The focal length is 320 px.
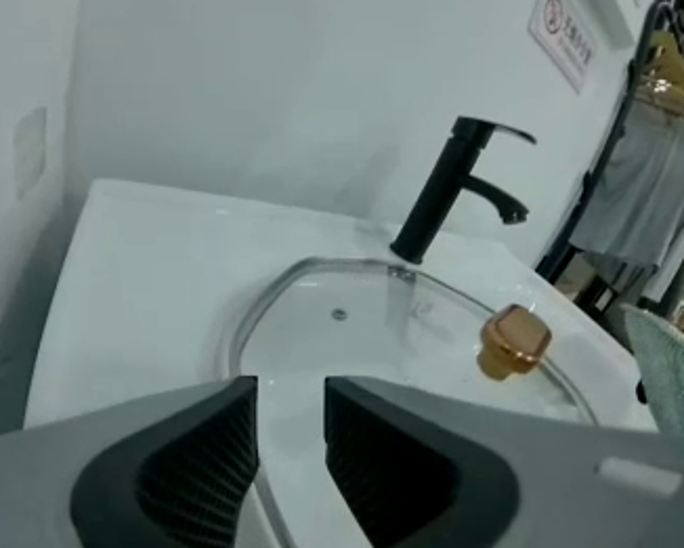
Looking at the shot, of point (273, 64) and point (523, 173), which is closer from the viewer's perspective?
point (273, 64)

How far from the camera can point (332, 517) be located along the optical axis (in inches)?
5.40

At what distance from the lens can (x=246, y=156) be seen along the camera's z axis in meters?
0.323

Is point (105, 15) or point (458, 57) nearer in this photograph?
point (105, 15)

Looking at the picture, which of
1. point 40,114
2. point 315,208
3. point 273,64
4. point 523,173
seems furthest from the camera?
point 523,173

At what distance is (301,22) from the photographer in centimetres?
25.9

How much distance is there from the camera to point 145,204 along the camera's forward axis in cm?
23.6

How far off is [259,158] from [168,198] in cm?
11.8

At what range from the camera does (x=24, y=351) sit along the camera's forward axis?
17.1 centimetres

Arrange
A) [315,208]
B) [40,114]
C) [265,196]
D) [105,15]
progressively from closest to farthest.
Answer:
[40,114] → [105,15] → [265,196] → [315,208]

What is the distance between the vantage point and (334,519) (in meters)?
0.137

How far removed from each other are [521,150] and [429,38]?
1.016ft

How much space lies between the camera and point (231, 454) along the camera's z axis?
0.303ft

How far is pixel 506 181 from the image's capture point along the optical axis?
1.851 ft

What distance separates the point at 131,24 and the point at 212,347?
0.929 feet

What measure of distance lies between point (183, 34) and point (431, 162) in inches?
14.49

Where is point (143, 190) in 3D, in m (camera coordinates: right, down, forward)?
(-0.180, -0.074, 0.247)

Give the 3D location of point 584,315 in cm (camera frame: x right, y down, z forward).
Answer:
(45.9, 9.0, 54.7)

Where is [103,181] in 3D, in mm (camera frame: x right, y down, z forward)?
(-212, -78, 227)

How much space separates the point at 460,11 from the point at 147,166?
436 mm

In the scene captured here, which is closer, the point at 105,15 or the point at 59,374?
the point at 59,374

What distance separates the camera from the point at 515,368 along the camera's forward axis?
168 millimetres

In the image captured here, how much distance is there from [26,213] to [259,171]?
0.240 meters
